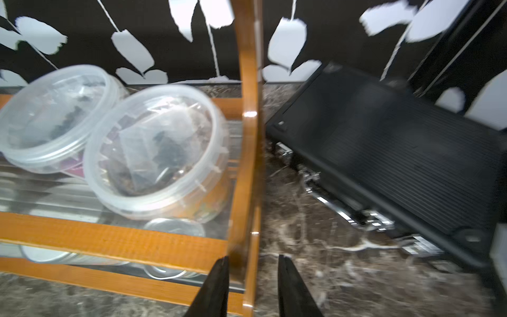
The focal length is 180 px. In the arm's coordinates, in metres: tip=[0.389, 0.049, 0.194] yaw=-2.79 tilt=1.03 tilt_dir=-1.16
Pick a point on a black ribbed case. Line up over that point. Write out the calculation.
Black ribbed case: pixel (398, 153)
Going straight down, the gripper lands at: (263, 275)
Offset right in the picture ≈ 0.190 m
Offset up in the picture ≈ 0.133 m
Picture right, in the arm's axes = (cos(yaw), sin(yaw)) = (cos(-2.79), sin(-2.79)) = (-0.939, -0.344)
Picture up, in the arm's axes = (-sin(yaw), cos(yaw)) = (0.344, -0.939)
Move = offset right × picture right + offset up × picture up = 0.190 × (-0.939, -0.344) + 0.133 × (0.344, -0.939) = (-0.133, -0.190) m
New position = tip + move = (0.389, 0.049) + (-0.133, -0.190) = (0.256, -0.141) m
Length of the move = √((-0.133)² + (-0.190)²) = 0.232 m
Already lined up (within 0.02 m)? 0.232 ≥ 0.02, so no
